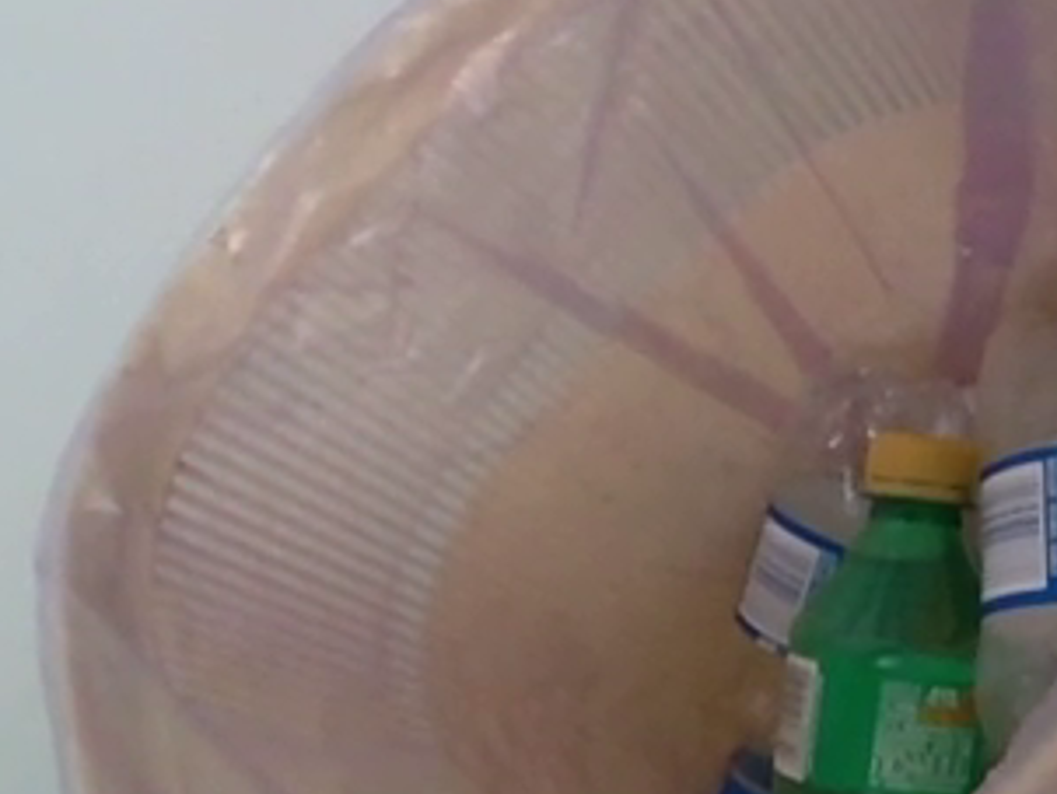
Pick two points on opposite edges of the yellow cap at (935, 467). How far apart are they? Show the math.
Actual size ≈ 2.9 cm
Edge pixels: (866, 460), (974, 472)
Size in the image = √((974 - 866)² + (472 - 460)²) = 109 px
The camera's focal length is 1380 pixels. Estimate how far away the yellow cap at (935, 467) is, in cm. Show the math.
Distance = focal length · actual size / size in the image = 1380 · 2.9 / 109 = 36.7 cm
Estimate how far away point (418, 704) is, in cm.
36.5
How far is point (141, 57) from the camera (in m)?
0.501
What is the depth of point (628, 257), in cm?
38.1
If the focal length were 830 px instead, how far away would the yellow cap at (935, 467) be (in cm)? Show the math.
Distance = focal length · actual size / size in the image = 830 · 2.9 / 109 = 22.1 cm
